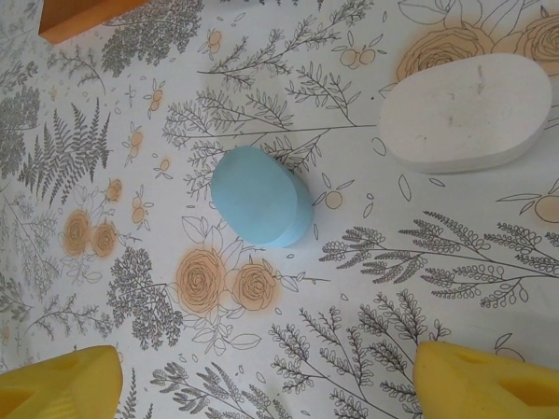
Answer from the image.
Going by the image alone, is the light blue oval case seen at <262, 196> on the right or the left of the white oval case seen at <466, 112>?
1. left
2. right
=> 1. left
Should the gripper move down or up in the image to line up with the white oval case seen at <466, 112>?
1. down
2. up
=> 2. up
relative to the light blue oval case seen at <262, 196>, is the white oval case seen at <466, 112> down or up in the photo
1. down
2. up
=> 2. up
